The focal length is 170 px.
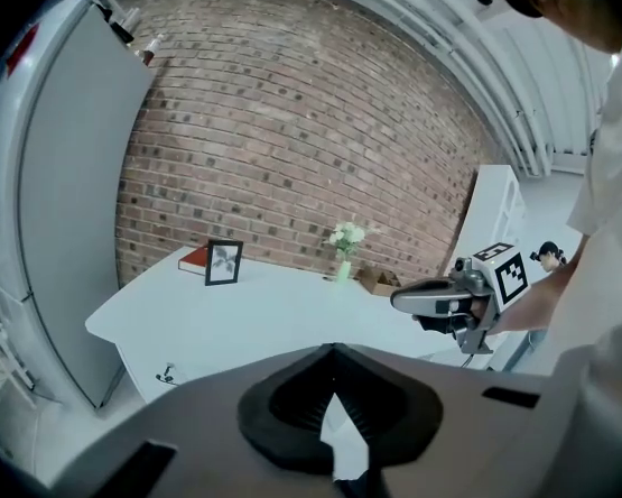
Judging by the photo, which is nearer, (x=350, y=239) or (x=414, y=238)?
(x=350, y=239)

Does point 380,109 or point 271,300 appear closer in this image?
point 271,300

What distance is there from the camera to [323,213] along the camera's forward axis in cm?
85.3

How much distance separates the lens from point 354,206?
0.876 metres

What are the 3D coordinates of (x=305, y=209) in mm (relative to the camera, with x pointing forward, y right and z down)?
(828, -29, -197)

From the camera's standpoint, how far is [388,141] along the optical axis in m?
0.802

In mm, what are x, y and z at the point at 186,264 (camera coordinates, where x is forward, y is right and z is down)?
(538, -443, 50)

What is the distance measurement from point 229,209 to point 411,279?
1267 mm

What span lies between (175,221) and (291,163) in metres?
0.620

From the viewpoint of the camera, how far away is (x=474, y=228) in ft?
3.042

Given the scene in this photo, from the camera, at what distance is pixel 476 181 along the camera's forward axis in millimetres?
935

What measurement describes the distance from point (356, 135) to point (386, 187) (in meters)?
0.330

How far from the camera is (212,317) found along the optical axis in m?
0.387

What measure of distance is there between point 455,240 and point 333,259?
3.625ft

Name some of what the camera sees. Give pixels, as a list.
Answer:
- point (333, 351)

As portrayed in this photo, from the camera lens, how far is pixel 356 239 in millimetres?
781

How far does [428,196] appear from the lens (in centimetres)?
95.7

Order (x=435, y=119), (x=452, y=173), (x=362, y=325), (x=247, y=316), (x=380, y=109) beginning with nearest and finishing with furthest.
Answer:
1. (x=247, y=316)
2. (x=362, y=325)
3. (x=380, y=109)
4. (x=435, y=119)
5. (x=452, y=173)
